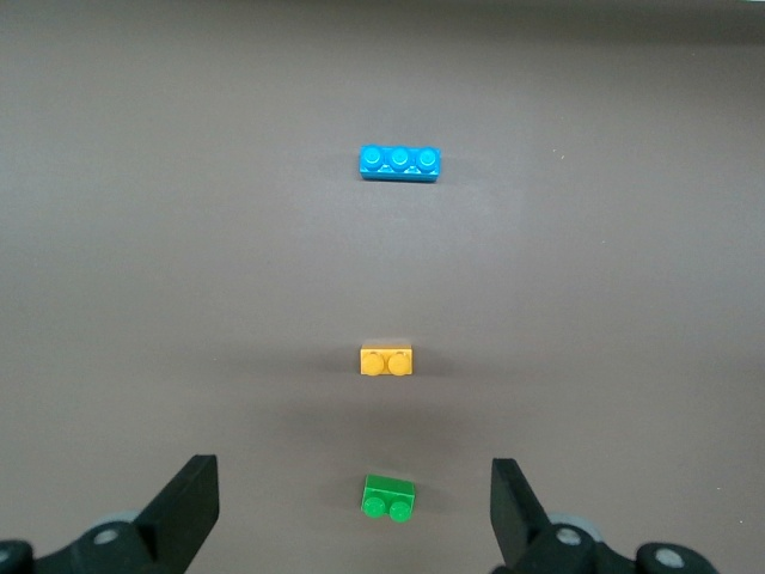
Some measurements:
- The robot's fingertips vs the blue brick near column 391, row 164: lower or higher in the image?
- Lower
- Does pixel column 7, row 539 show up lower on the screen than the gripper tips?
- Yes
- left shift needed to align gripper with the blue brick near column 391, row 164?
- No
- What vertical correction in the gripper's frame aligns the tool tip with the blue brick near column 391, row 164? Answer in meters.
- Up by 0.177 m
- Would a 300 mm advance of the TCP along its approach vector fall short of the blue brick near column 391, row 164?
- Yes
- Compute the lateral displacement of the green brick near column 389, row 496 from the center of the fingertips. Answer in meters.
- Right by 0.013 m
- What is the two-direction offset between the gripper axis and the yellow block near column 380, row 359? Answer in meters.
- Right by 0.003 m, then down by 0.051 m
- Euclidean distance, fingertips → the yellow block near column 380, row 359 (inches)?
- Roughly 15.2 in
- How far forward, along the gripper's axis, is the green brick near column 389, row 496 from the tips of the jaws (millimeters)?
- Roughly 383 mm
